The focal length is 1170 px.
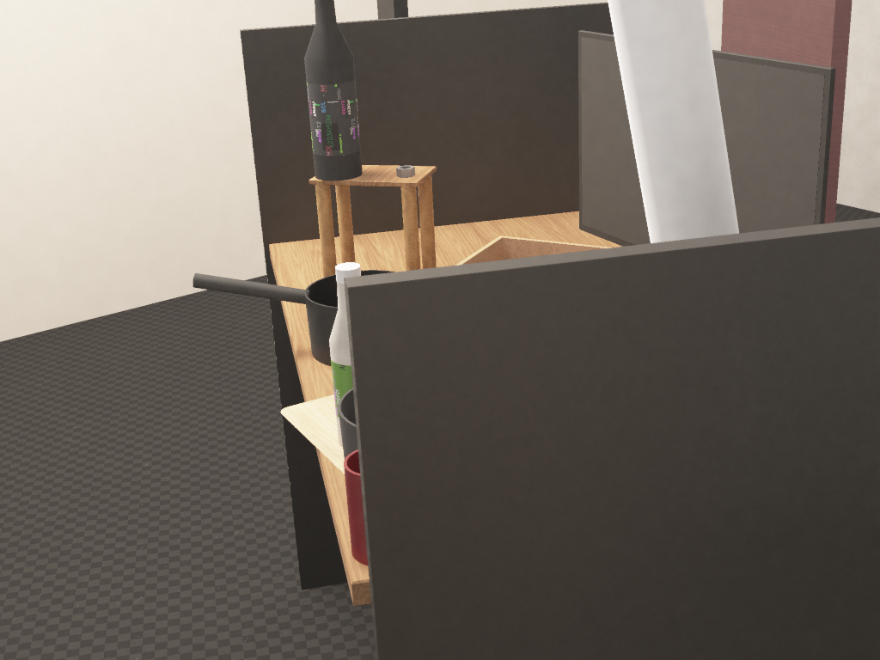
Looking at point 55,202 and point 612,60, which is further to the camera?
point 55,202

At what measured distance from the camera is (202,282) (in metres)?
1.730

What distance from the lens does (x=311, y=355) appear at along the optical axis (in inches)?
68.75

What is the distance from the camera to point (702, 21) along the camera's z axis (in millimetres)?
1022

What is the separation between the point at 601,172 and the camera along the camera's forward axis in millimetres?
1900

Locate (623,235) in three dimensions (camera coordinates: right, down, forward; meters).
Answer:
(0.297, -0.152, 1.884)

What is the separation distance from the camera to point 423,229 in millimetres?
1911

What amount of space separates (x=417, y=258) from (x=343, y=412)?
1.740 feet

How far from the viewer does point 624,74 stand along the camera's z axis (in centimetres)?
105.2

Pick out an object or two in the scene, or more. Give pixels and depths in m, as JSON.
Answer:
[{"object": "nut", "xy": [406, 171], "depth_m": 1.821}]

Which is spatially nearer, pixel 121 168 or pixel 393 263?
pixel 393 263

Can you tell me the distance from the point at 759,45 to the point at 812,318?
8.954 feet

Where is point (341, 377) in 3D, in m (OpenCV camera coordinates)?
(-0.120, 0.058, 1.417)

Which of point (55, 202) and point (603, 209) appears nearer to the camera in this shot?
point (603, 209)

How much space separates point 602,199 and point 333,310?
1.716ft

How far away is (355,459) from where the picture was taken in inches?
47.89

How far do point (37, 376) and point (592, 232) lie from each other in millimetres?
2434

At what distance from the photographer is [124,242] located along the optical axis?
4.276 m
